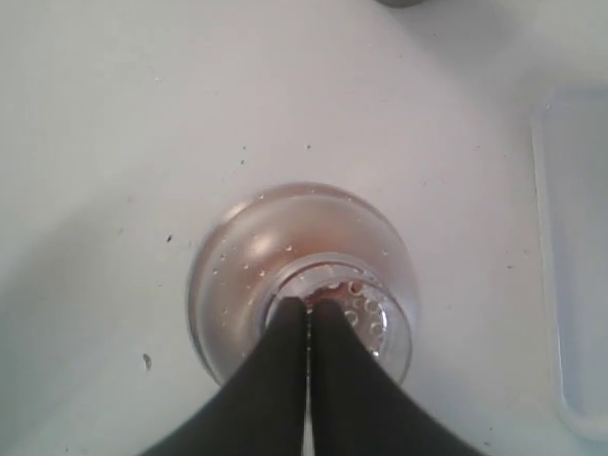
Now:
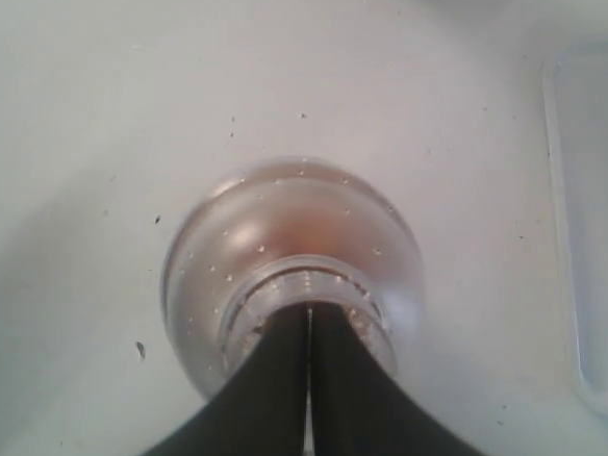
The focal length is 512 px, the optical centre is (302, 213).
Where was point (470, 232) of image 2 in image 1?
[461, 260]
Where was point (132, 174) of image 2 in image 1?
[148, 195]
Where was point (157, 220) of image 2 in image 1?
[169, 238]
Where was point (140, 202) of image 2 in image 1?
[153, 221]
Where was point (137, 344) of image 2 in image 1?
[144, 355]
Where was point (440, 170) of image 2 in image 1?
[435, 201]
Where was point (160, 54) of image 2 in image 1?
[179, 86]
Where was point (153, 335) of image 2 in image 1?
[160, 347]
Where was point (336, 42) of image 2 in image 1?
[342, 80]
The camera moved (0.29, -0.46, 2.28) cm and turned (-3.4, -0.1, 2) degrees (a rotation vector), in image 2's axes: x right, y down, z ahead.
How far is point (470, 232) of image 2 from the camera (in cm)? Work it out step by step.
In image 1: (461, 260)
Lens distortion: small
With the camera's turn undone = (461, 260) rotated by (3.4, 0.1, -2) degrees = (462, 224)
Shift in x = 462 - 470 = -8 px, too small to triangulate
Estimated depth ≈ 32.5 cm
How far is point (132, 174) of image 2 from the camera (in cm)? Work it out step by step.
In image 1: (148, 195)
Lens distortion: small
With the camera's turn undone = (148, 195) rotated by (3.4, 0.1, -2) degrees = (147, 170)
Shift in x = 147 - 132 = 15 px
Pixels from centre = 147 - 302 = -155 px
Depth = (focal length · move right - pixels from centre · move ahead) / shift = (512 · 0.29 - (-155) · 2.28) / 15 = (148.48 - (-353.4)) / 15 = 501.88 / 15 = 33.5 cm
